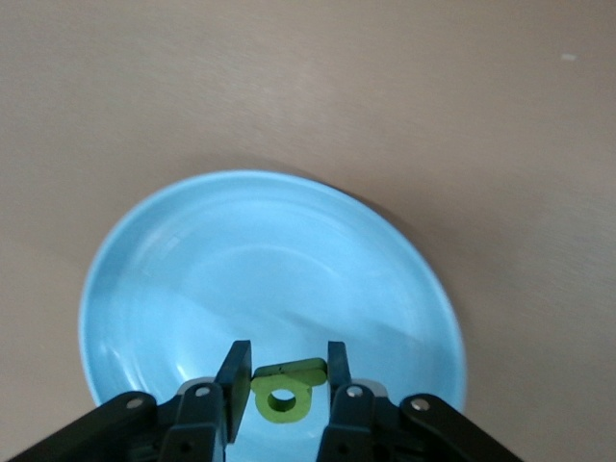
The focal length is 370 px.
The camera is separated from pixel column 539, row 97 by 16 centimeters.
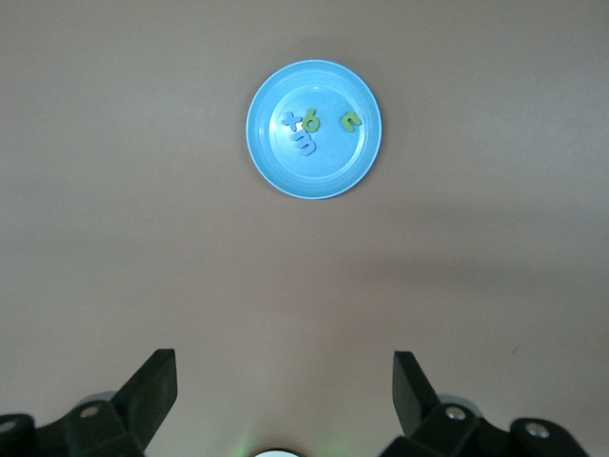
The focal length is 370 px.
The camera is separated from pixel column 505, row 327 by 60 centimeters.
